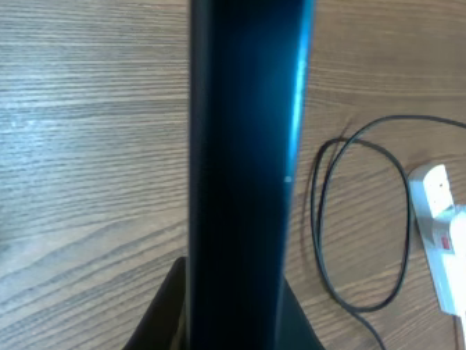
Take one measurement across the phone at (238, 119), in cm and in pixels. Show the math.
Real size ≈ 1.2 cm
Opposite edges: (190, 119), (299, 121)
Size in the image = √((299 − 190)² + (121 − 119)²) = 109 px
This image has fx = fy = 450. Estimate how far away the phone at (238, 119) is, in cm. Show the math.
Depth = focal length × real size ÷ size in the image = 450 × 1.2 ÷ 109 = 5.0 cm
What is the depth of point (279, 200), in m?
0.051
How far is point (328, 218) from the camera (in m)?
0.489
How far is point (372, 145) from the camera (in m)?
0.544
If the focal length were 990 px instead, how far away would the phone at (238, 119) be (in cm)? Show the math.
Depth = focal length × real size ÷ size in the image = 990 × 1.2 ÷ 109 = 10.9 cm
